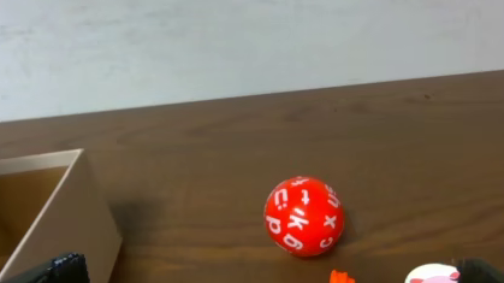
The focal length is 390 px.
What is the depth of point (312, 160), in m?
0.44
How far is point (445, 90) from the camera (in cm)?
54.7
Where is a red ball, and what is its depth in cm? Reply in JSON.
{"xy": [303, 210], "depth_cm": 28.4}
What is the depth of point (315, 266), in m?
0.31
